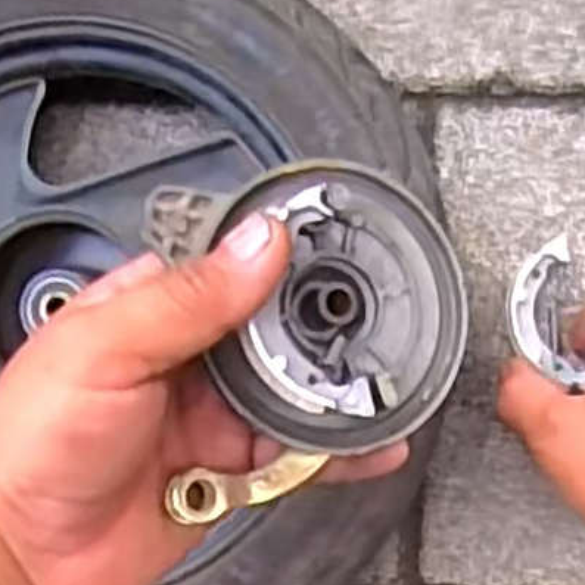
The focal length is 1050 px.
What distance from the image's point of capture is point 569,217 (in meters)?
0.508

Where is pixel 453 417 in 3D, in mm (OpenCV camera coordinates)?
(79, 62, 516)

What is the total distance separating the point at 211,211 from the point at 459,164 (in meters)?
0.206

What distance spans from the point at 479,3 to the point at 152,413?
0.304 meters

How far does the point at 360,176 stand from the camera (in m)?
0.372

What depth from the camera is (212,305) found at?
30.7 centimetres

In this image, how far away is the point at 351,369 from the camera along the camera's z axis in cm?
36.5

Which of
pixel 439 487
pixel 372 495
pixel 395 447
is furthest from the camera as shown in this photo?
pixel 439 487

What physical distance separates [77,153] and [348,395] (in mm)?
277

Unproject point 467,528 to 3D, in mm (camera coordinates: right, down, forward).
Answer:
(86, 115, 511)

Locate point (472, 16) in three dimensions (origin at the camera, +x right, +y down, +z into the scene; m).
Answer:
(0.089, -0.136, 0.517)

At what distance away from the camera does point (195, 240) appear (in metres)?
0.345

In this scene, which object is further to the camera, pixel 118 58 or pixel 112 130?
pixel 112 130

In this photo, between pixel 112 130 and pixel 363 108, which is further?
pixel 112 130

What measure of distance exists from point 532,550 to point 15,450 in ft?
0.966

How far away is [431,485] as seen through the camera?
515mm

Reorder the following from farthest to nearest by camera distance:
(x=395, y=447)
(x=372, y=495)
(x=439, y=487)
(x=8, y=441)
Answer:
(x=439, y=487) > (x=372, y=495) > (x=395, y=447) > (x=8, y=441)

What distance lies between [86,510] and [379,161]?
21.0 centimetres

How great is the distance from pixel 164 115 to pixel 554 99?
197 mm

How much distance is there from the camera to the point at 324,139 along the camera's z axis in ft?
1.510

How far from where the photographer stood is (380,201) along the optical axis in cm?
37.6

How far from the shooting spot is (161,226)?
341mm

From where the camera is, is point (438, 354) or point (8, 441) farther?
point (438, 354)
